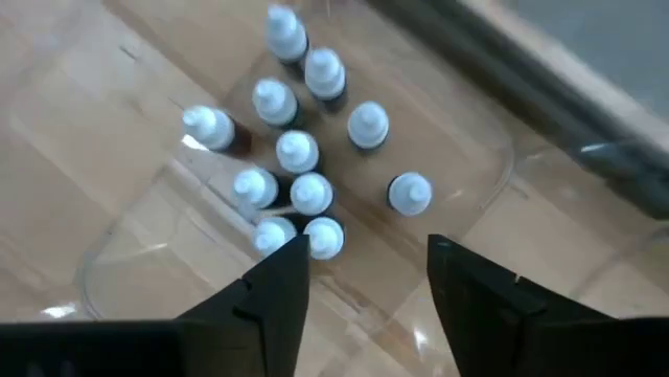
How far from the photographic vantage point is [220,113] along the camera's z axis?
15.2 cm

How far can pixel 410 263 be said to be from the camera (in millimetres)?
182

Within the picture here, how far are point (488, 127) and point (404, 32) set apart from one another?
6.7 centimetres

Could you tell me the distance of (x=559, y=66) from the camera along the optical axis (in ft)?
0.564

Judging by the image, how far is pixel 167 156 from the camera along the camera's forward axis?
18.9 centimetres

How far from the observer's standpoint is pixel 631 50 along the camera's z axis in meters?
0.174

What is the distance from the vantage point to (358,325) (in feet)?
0.598

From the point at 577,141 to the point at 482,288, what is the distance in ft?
0.481

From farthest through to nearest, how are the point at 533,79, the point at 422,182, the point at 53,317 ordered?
the point at 53,317
the point at 533,79
the point at 422,182

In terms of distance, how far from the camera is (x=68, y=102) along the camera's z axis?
7.59 inches

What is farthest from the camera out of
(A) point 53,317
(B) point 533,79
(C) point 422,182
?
(A) point 53,317

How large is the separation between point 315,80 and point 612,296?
0.187 meters

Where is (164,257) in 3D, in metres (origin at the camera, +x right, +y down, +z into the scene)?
(-0.099, 0.038, 0.188)

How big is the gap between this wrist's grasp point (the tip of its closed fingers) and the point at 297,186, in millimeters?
50

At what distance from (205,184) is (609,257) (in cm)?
22.1

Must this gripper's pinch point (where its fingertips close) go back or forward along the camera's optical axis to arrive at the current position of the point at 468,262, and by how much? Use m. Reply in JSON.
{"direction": "back", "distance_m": 0.027}

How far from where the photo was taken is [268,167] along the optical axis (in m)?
0.185

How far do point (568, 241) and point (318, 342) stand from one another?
0.144 meters

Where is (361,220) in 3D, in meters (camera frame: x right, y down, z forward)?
(0.011, 0.017, 0.183)

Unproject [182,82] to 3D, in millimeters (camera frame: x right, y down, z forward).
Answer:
(-89, -60, 189)

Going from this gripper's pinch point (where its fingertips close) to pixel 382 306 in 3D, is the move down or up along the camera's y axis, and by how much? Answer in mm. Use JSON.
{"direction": "down", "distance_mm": 45}

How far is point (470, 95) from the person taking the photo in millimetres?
179

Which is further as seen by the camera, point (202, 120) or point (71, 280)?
point (71, 280)

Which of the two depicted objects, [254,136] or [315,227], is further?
[254,136]

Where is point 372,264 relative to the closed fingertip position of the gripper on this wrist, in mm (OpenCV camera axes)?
(6, 22, 73)

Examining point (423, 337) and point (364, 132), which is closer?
point (364, 132)

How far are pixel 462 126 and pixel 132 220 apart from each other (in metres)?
0.190
